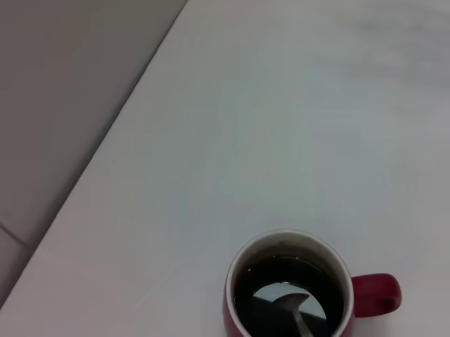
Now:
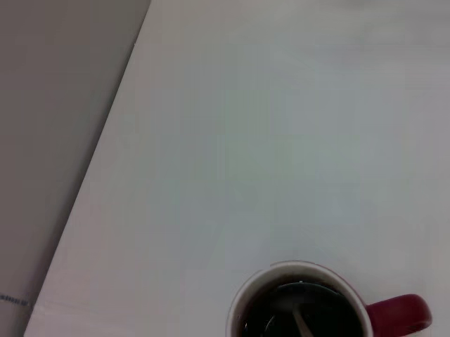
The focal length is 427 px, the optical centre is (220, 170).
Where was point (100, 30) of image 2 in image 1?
[138, 14]
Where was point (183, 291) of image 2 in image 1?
[181, 255]
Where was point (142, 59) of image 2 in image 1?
[169, 48]
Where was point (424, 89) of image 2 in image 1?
[417, 117]
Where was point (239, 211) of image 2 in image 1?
[240, 194]
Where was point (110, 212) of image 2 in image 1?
[121, 177]
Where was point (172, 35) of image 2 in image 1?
[200, 33]
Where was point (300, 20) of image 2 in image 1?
[318, 40]
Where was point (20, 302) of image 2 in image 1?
[24, 244]
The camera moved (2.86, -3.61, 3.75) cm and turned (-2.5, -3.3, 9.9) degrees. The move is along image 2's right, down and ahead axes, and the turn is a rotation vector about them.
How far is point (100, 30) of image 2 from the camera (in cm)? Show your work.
Match in image 1: (138, 14)
Lens distortion: small
With the camera's turn undone = (138, 14) rotated by (2.5, 3.3, -9.9) degrees = (135, 9)
Shift in x = 135 - 100 = 35 px
Pixels from centre = 135 - 220 = -85 px
Depth = (focal length * move right - pixels from centre * move ahead) / shift = (427 * 2.86 - (-85) * 3.75) / 35 = (1221.22 - (-318.75)) / 35 = 1539.97 / 35 = 44.0 cm
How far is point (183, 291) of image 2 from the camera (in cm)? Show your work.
Match in image 1: (181, 255)
Lens distortion: small
With the camera's turn undone = (181, 255) rotated by (2.5, 3.3, -9.9) degrees = (219, 239)
Shift in y = 239 - 291 = -52 px
Pixels from centre = 239 - 170 = 69 px
Depth = (focal length * move down - pixels from centre * move ahead) / shift = (427 * (-3.61) - 69 * 3.75) / (-52) = (-1541.47 - 258.75) / (-52) = -1800.22 / (-52) = 34.6 cm
